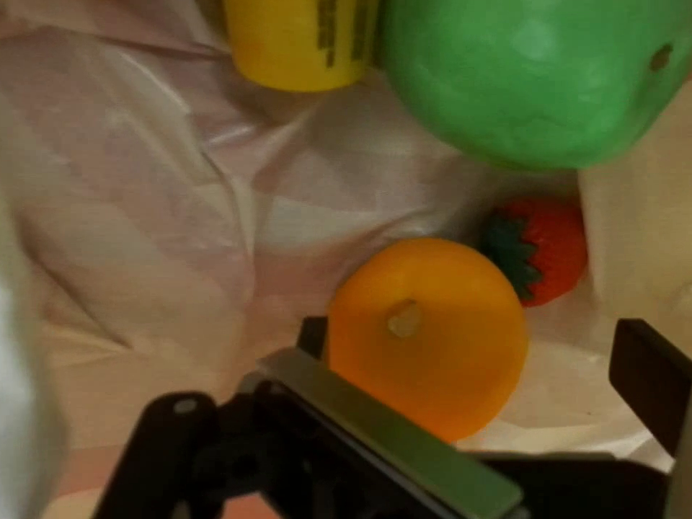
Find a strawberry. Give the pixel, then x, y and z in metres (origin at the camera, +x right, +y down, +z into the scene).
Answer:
(554, 248), at (0.077, -0.004, 0.190)

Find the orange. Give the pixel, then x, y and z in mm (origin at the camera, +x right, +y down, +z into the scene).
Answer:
(428,346), at (28, 29, 177)

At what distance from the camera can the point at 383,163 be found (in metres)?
0.185

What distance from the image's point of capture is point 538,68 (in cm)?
11.1

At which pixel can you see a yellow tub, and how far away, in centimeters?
[302,43], 12.0 centimeters

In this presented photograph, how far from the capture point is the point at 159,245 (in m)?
0.180

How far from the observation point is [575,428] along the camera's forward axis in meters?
0.210

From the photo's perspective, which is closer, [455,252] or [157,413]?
[157,413]

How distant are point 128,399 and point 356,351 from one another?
10.0cm

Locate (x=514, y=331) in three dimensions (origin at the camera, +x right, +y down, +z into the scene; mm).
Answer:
(57, 24, 177)

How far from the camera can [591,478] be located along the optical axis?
87 millimetres

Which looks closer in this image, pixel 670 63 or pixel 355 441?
pixel 355 441

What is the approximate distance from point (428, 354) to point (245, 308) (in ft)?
0.239

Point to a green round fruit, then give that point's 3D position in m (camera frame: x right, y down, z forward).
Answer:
[543,72], at (0.042, -0.040, 0.111)

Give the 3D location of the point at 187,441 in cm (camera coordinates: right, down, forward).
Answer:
(-2.8, 3.2, 9.4)

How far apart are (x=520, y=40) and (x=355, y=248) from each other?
0.106 meters

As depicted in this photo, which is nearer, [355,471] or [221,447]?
[355,471]

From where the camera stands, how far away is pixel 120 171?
0.530 feet

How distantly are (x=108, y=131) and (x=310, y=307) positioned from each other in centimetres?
9.6

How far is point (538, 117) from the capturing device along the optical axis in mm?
118

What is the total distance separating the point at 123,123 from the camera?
154 millimetres
